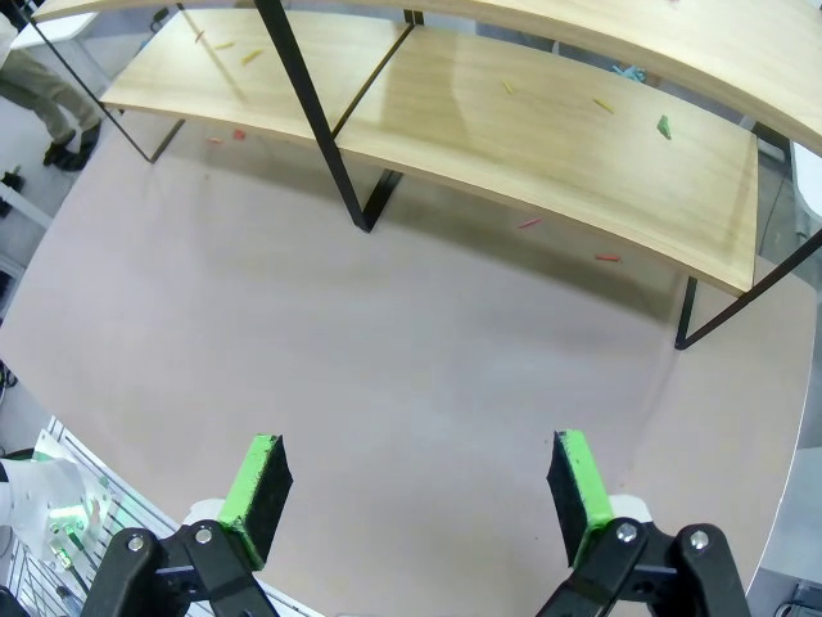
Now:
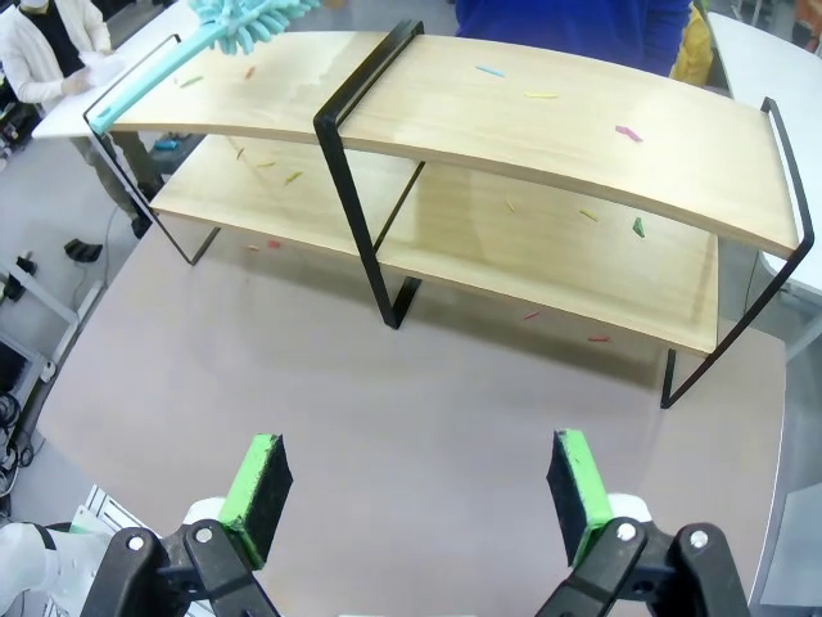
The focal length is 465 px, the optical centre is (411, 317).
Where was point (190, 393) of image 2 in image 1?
[140, 305]
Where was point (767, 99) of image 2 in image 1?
out of view
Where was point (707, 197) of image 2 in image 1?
[767, 81]
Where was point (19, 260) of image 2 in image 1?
[7, 176]
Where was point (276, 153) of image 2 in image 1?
[238, 33]
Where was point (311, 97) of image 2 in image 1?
out of view
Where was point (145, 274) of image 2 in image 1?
[105, 176]
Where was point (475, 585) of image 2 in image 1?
[442, 541]
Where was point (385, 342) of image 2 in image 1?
[358, 250]
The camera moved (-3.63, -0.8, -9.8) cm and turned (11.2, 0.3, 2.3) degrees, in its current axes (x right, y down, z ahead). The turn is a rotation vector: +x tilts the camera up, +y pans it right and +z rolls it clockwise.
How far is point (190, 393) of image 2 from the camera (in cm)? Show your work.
Same point in image 1: (140, 305)
Lens distortion: too large to triangulate
Estimated depth ≈ 65.7 cm
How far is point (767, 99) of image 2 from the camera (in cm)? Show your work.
Same point in image 1: out of view, so can't triangulate
Estimated depth ≈ 33.0 cm
